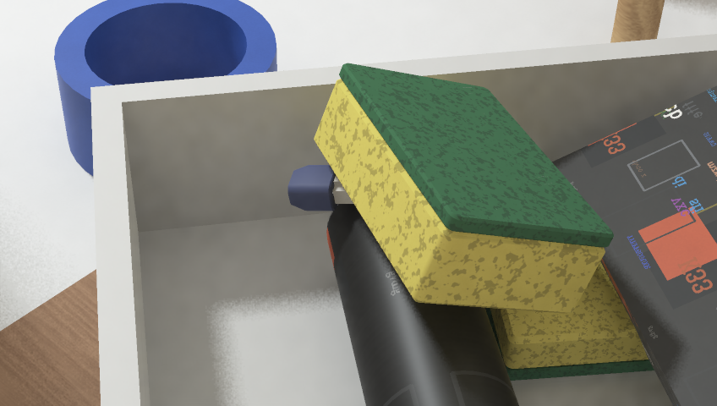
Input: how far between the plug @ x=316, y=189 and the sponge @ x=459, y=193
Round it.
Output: 3 inches.
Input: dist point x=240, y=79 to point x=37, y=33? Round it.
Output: 8 inches.
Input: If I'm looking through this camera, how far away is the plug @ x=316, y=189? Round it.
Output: 20 inches.
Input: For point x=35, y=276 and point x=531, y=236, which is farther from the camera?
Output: Point x=35, y=276.
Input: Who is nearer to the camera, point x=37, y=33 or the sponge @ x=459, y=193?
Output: The sponge @ x=459, y=193.
